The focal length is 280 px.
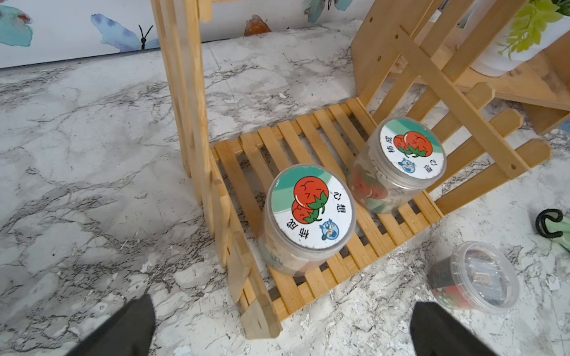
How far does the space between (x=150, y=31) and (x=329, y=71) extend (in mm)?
308

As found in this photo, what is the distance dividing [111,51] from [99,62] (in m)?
0.035

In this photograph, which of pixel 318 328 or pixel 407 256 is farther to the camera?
pixel 407 256

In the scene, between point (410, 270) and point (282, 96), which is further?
point (282, 96)

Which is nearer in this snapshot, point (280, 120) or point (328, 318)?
point (328, 318)

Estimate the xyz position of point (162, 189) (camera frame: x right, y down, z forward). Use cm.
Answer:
(-14.9, 1.2, 34.1)

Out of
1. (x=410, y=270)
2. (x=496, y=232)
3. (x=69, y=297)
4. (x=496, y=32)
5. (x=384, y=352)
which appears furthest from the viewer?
(x=496, y=232)

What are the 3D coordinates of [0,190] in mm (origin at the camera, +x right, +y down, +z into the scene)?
(-312, 12, 303)

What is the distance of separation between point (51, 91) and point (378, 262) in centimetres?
48.2

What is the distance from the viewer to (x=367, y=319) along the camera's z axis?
0.327m

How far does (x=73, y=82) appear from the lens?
37.9 cm

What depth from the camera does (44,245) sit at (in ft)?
0.954

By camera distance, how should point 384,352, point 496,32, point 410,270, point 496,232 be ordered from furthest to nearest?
point 496,232
point 410,270
point 384,352
point 496,32

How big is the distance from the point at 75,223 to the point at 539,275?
0.595 m

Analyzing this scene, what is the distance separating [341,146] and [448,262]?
0.185 meters

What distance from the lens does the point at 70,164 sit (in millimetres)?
331

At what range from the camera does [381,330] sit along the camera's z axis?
1.068ft

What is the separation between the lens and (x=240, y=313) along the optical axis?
0.303 meters

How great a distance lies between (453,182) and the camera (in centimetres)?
44.2

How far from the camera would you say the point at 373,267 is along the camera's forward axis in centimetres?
35.5

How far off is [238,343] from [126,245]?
15.3 centimetres

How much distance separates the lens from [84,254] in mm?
295

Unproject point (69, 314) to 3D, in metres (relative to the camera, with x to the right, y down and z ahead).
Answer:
(-0.205, 0.120, 0.272)
